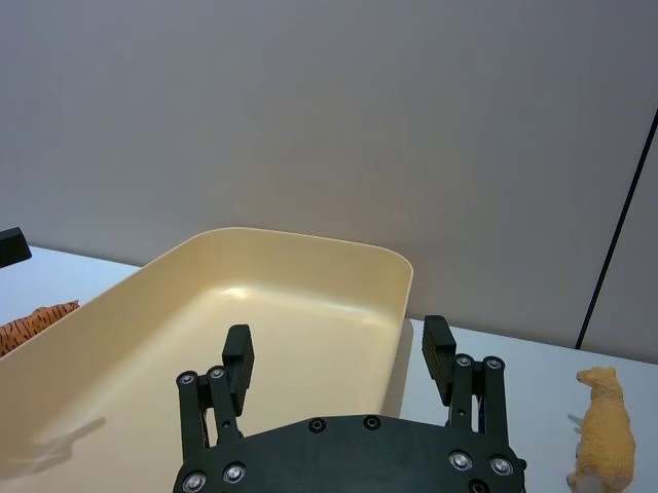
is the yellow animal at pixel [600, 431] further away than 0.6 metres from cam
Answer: No
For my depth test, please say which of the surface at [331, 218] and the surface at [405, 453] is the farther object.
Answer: The surface at [331, 218]
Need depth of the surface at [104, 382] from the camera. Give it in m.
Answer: 0.346 metres
